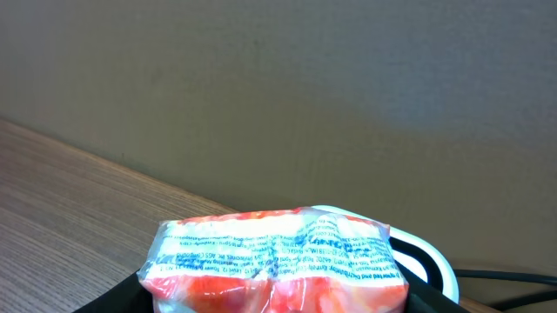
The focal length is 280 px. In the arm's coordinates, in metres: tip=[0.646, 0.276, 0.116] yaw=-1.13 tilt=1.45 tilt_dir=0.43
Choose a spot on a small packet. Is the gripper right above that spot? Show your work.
Small packet: pixel (271, 262)
Spot straight below the gripper: below the picture
Gap right in the picture ~ -0.001 m
Gap up in the picture ~ -0.022 m (measured parallel to the ground, though from here the point appears above the landing spot)
Picture right, in the arm's axes = (cos(yaw), sin(yaw)) = (cos(-1.13), sin(-1.13)) = (0.427, -0.904)
Picture up, in the arm's axes = (-sin(yaw), cos(yaw)) = (0.904, 0.427)
Move = gap right * picture right + gap up * picture up = -0.001 * (0.427, -0.904) + (-0.022) * (0.904, 0.427) = (-0.020, -0.008) m
New position = tip + move = (0.646, 0.276) + (-0.020, -0.008) = (0.626, 0.268) m
Distance to move = sqrt((-0.020)**2 + (-0.008)**2) = 0.022 m
Lined up (within 0.02 m)? 0.022 >= 0.02, so no
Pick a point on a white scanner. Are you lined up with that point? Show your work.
White scanner: pixel (426, 253)
Spot straight below the gripper: below the picture
Gap right in the picture ~ 0.086 m
Gap up in the picture ~ 0.042 m
Picture right, in the arm's axes = (cos(yaw), sin(yaw)) = (cos(-1.13), sin(-1.13)) = (0.427, -0.904)
Picture up, in the arm's axes = (-sin(yaw), cos(yaw)) = (0.904, 0.427)
Move = gap right * picture right + gap up * picture up = 0.086 * (0.427, -0.904) + 0.042 * (0.904, 0.427) = (0.075, -0.060) m
New position = tip + move = (0.646, 0.276) + (0.075, -0.060) = (0.721, 0.216) m
Distance to move = sqrt(0.075**2 + (-0.060)**2) = 0.096 m
Lined up (within 0.02 m)? 0.096 >= 0.02, so no
